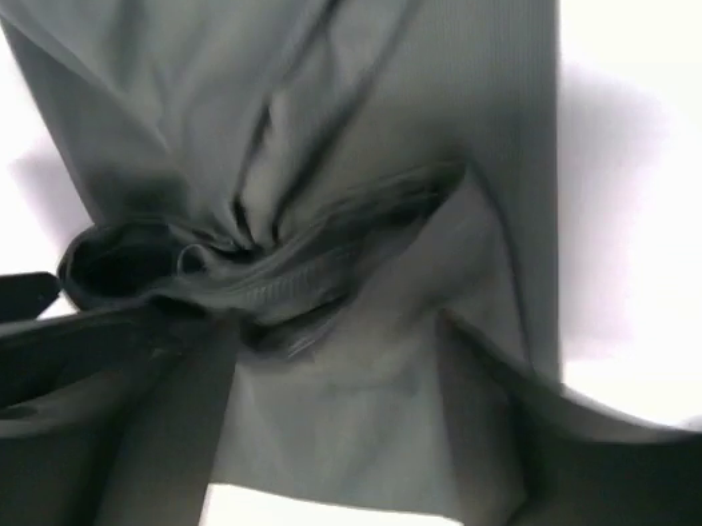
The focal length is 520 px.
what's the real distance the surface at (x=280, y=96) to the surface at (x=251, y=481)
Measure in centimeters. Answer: 24.1 cm
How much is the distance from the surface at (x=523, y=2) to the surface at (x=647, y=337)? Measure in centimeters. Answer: 12.9 cm
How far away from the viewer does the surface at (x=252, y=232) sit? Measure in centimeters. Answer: 21.2 cm
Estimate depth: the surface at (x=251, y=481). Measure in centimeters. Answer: 32.1 cm
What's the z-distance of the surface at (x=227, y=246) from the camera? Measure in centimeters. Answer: 21.9 cm
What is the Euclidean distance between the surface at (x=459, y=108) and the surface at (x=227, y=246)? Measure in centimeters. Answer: 10.8 cm
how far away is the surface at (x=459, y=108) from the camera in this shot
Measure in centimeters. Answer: 17.2 cm
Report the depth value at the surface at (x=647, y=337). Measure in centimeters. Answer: 19.5 cm
